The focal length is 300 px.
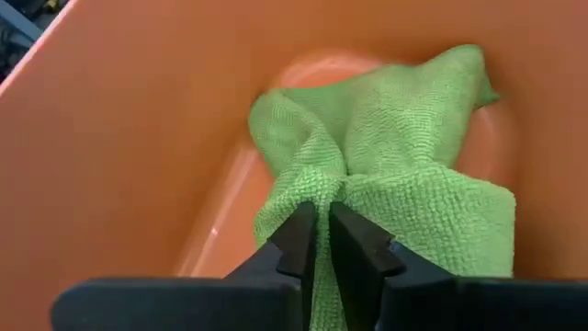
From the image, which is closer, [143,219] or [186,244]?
[143,219]

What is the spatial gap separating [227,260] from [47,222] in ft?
0.315

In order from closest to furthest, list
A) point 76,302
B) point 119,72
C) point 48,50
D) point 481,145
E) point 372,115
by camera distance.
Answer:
point 76,302 < point 48,50 < point 119,72 < point 372,115 < point 481,145

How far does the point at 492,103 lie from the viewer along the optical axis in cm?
16.9

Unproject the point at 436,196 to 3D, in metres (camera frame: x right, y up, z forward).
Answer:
(0.048, -0.009, 0.101)

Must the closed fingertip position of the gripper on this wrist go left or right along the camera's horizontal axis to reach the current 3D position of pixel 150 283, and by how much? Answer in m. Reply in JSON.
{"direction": "left", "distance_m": 0.027}

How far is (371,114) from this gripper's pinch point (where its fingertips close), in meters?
0.059

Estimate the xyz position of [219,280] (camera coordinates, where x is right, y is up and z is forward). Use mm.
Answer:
(-10, -14, 37)

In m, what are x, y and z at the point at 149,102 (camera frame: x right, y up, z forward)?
(-0.066, 0.030, 0.133)

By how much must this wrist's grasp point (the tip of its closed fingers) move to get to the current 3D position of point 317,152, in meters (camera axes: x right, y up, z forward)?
(-0.001, 0.026, 0.026)

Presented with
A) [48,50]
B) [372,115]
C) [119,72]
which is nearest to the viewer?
[48,50]

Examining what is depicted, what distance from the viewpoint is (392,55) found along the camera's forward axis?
0.191 metres

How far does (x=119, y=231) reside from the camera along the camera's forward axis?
0.137m

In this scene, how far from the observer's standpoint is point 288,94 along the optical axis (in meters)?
0.189

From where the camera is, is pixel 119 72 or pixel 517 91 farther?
pixel 517 91

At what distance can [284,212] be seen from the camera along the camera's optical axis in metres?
0.108

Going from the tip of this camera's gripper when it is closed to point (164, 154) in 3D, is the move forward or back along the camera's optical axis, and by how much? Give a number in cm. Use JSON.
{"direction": "forward", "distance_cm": 4.0}

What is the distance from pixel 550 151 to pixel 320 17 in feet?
0.481

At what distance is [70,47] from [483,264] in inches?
6.14

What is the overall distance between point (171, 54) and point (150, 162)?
51 mm

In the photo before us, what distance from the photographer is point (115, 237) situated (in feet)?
0.442

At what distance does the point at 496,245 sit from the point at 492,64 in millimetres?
109

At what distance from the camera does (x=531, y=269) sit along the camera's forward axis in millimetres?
125

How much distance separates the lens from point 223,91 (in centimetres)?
17.6

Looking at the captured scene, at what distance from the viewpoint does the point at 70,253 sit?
11.7 cm

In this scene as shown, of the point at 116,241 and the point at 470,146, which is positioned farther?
the point at 470,146

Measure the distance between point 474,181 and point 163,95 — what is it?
0.446ft
